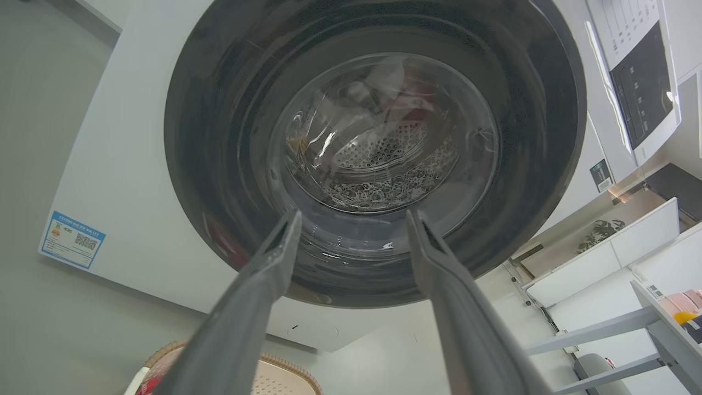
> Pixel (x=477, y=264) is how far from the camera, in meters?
Approximately 0.436 meters
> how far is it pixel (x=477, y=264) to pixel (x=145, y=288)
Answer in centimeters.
Approximately 56.8 centimeters
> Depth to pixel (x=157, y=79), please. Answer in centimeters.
Approximately 25.4 centimeters
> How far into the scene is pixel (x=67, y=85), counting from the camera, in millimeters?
Approximately 598 millimeters
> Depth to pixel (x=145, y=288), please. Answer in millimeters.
Approximately 455 millimeters
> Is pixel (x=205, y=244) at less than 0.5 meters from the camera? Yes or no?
Yes
